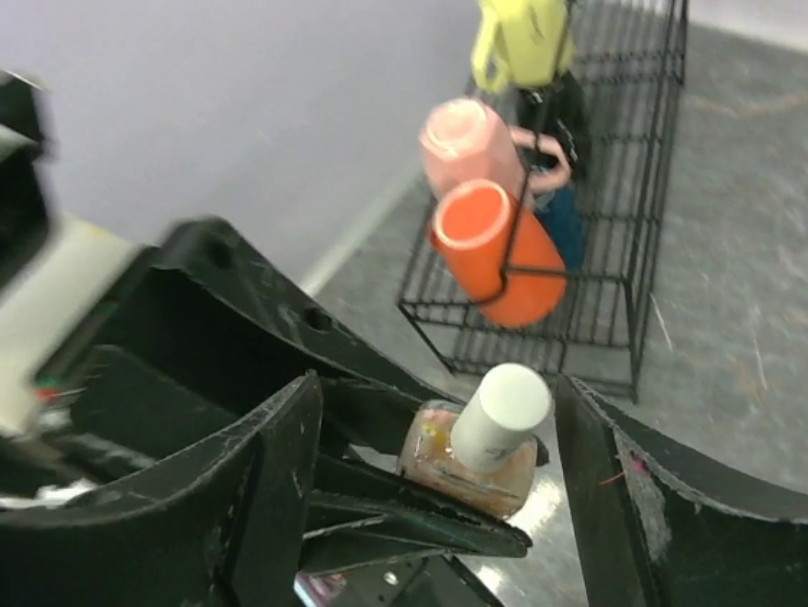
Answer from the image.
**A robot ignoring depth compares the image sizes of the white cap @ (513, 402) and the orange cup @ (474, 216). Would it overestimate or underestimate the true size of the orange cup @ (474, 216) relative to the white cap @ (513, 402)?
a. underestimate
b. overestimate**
a

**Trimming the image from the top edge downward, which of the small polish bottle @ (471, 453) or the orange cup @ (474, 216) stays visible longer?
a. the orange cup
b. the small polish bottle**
b

